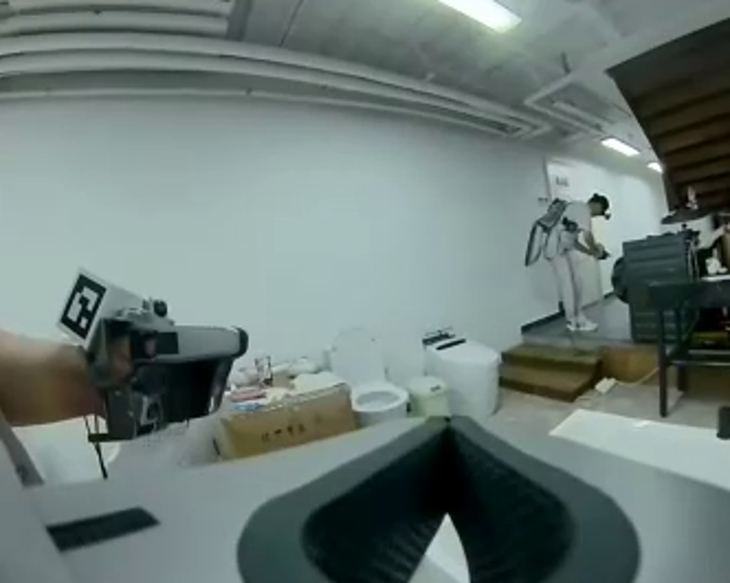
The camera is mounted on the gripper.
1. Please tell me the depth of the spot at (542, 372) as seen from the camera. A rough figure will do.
about 254 cm
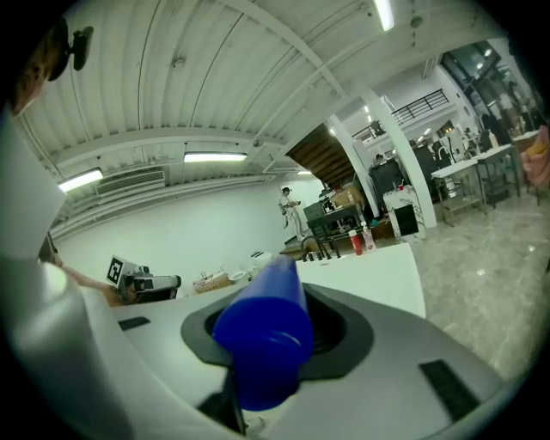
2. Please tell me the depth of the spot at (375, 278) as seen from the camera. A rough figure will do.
about 63 cm
